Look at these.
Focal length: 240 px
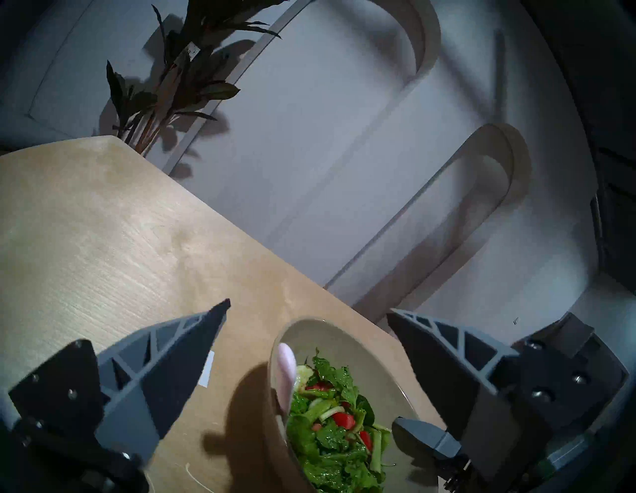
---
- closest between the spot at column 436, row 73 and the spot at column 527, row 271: The spot at column 436, row 73
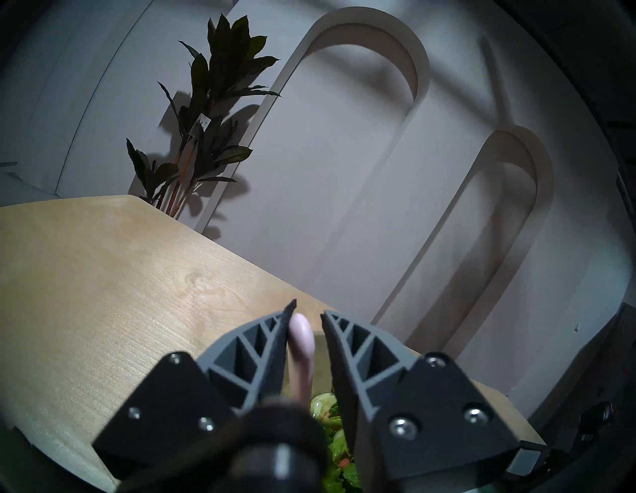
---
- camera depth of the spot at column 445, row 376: 0.07 meters
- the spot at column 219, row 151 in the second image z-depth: 1.41 meters
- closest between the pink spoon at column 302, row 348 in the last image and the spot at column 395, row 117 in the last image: The pink spoon at column 302, row 348 in the last image
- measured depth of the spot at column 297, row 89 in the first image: 1.50 meters
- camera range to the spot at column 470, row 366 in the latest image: 1.98 meters
